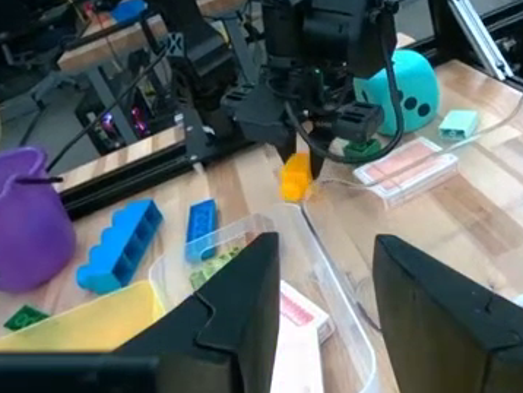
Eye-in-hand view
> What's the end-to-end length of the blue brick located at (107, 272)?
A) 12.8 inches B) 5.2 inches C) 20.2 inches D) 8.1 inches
B) 5.2 inches
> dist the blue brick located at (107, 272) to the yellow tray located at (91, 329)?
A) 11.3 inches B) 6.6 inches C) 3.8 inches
C) 3.8 inches
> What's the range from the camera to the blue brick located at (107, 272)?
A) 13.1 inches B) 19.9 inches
B) 19.9 inches
